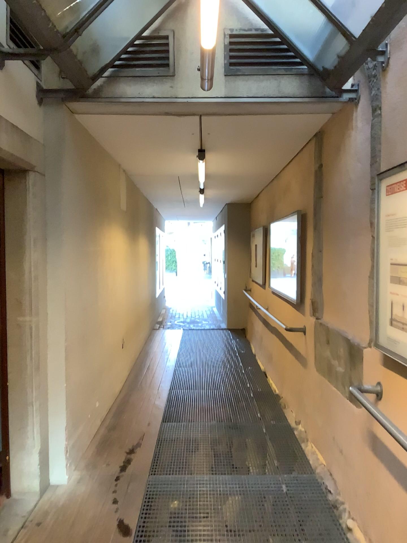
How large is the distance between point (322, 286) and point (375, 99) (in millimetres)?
1703

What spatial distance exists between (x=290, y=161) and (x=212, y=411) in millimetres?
2676

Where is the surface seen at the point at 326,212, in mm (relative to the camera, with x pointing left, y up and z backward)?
(-996, 471, -3699)

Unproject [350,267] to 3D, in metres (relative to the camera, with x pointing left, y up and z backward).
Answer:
(-0.96, 0.02, -3.01)

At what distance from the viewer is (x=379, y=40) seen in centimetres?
222

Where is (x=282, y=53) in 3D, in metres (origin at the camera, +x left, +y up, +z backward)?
(-0.51, 1.44, -3.00)

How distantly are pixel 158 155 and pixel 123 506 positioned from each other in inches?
123

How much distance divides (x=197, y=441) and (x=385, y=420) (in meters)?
2.14

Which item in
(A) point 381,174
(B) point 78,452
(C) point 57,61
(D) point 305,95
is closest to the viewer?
(A) point 381,174

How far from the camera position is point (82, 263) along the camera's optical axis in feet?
11.7

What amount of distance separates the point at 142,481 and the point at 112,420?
3.83 feet

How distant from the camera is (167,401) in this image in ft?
15.8

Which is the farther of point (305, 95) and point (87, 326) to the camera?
point (87, 326)

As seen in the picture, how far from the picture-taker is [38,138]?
286cm

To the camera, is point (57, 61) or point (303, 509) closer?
point (57, 61)

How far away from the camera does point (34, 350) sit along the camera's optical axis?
2938mm

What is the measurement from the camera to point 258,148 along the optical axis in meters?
4.29

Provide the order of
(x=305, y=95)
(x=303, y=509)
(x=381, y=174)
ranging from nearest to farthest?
(x=381, y=174) < (x=303, y=509) < (x=305, y=95)

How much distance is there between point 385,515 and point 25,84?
2987mm

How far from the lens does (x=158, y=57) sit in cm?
303

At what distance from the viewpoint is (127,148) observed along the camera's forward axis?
428 centimetres

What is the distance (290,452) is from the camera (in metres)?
3.64

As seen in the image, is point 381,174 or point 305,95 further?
point 305,95
